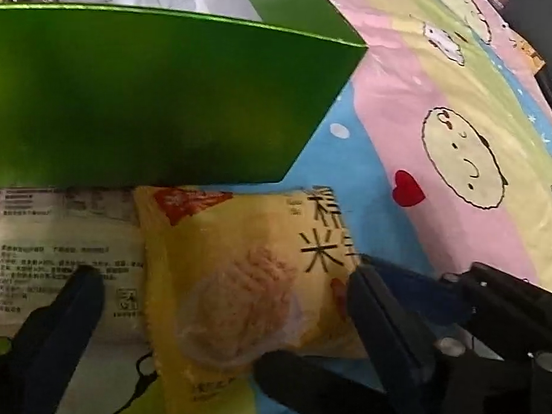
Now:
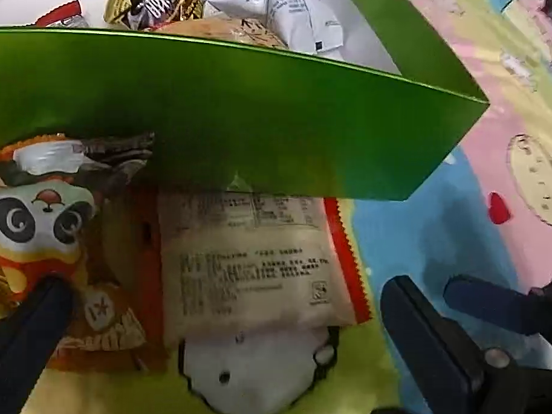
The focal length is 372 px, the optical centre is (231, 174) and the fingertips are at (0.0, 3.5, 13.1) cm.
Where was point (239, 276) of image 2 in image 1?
[33, 273]
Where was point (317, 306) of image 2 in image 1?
[123, 317]
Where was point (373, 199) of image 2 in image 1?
[241, 183]
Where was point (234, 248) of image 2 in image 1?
[32, 241]
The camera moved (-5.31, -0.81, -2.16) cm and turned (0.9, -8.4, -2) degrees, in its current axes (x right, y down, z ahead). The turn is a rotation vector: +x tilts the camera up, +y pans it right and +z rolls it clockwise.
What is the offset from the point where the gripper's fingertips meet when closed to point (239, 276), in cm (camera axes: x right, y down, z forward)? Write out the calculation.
In image 1: (33, 273)
Lens distortion: too large to triangulate
Estimated depth ≈ 14.2 cm
Right of the camera = (x - centre x) · depth / focal length = (239 - 231) · 14.2 / 372 = 0.3 cm
Down from the camera = (y - centre y) · depth / focal length = (276 - 174) · 14.2 / 372 = 3.9 cm
Offset = (right, down, depth) - fingertips = (0.3, 3.9, 14.2) - (0.0, 3.5, 13.1) = (0.3, 0.4, 1.1) cm
Is that point where the fingertips would close? maybe
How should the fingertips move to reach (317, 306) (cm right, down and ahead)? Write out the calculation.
In image 1: (123, 317)
Lens distortion: too large to triangulate
Estimated depth ≈ 14.3 cm
Right of the camera ≈ 3.5 cm
Down from the camera ≈ 5.5 cm
Offset = (right, down, depth) - fingertips = (3.5, 5.5, 14.3) - (0.0, 3.5, 13.1) = (3.5, 2.0, 1.2) cm
Is that point where the fingertips would close? no
